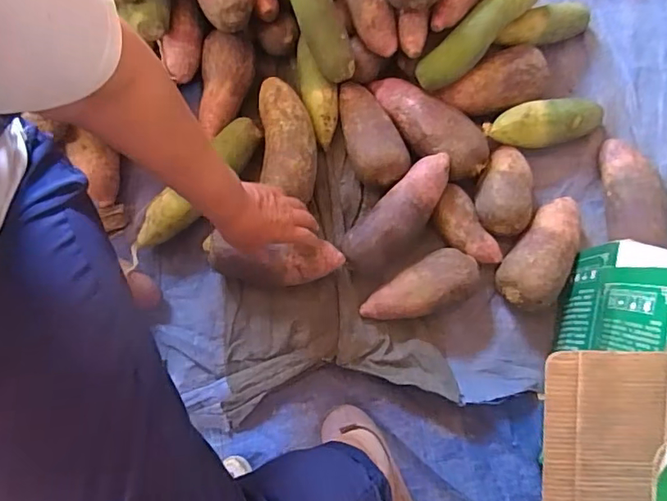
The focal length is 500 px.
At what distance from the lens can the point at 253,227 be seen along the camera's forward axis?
525mm

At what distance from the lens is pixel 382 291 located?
65.7 centimetres

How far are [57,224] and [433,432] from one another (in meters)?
0.525

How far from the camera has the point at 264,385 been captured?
65.7 cm

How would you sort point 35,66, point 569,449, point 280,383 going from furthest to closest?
point 280,383 > point 569,449 > point 35,66

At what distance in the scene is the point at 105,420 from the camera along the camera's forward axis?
0.842 feet

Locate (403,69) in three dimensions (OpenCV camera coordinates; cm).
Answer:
(10.6, -27.9, 75.0)

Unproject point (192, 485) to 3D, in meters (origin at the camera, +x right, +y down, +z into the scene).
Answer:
(-0.071, 0.117, 0.253)

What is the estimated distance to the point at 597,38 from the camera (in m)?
0.791

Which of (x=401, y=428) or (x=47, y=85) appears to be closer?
(x=47, y=85)

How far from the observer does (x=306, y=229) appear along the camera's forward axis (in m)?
0.587

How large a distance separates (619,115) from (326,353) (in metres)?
0.563

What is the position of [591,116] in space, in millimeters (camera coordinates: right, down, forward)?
(359, -189, 707)

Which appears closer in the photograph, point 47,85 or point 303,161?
point 47,85

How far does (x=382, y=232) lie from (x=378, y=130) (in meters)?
0.151

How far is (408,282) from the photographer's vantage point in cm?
65.0

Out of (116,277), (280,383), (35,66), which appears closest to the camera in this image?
(35,66)

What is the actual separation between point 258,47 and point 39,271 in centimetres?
56.0

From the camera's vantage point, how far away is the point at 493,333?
697mm

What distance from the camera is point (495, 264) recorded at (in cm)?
69.3

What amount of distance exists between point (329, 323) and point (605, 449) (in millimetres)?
340

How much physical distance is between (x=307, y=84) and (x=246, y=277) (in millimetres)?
295
